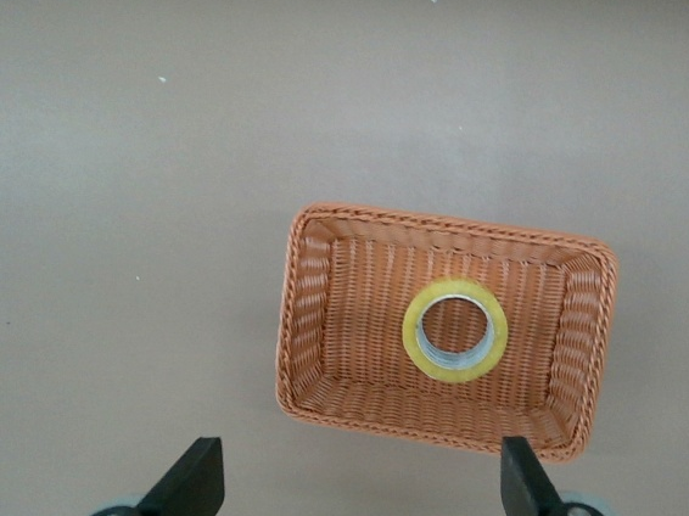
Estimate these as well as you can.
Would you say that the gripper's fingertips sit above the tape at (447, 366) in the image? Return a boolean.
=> false
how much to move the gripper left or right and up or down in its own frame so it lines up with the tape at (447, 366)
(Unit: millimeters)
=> 68 right; 73 down
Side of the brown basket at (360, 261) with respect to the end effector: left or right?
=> left
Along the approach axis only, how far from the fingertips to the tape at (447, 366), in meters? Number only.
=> 0.341
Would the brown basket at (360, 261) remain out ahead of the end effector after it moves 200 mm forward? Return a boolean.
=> true
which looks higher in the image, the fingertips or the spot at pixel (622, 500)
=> the fingertips
